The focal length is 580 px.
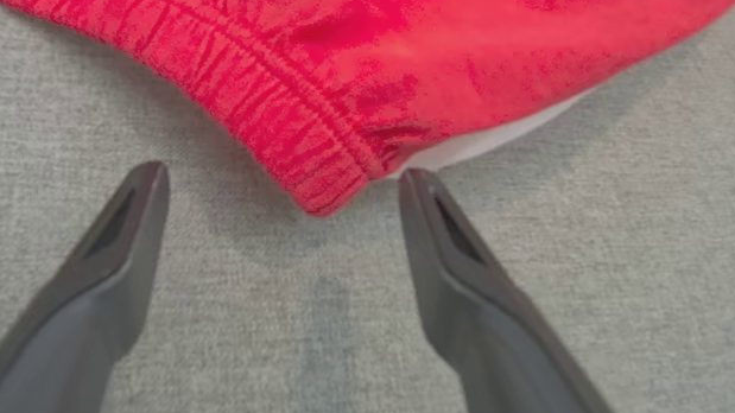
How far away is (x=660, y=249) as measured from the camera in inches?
6.58

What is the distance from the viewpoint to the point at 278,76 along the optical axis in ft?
0.383

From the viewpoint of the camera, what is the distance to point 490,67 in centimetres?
13.4

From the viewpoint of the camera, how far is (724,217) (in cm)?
18.2

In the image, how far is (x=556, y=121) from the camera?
0.559ft

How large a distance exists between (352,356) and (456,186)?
0.165 ft

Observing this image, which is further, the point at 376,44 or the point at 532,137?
the point at 532,137

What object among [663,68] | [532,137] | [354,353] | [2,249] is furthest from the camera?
[663,68]

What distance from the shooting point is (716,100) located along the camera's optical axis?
20.5cm

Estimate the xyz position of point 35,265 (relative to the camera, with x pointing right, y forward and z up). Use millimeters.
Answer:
(-62, 101, -11)

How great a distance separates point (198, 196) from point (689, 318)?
0.127 meters

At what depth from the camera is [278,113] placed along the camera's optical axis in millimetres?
118

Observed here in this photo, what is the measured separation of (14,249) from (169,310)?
31 mm

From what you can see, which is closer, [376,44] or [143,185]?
[143,185]

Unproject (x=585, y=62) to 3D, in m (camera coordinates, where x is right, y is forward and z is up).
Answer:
(0.051, 0.144, 0.034)

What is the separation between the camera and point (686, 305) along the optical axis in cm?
16.4

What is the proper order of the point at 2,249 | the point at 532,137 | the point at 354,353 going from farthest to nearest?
1. the point at 532,137
2. the point at 354,353
3. the point at 2,249

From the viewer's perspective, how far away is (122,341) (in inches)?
2.97

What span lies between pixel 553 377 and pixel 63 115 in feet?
0.335

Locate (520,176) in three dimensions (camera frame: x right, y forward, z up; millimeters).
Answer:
(39, 158, 8)

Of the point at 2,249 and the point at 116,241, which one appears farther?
the point at 2,249

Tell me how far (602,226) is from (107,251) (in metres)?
0.129

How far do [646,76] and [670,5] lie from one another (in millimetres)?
36
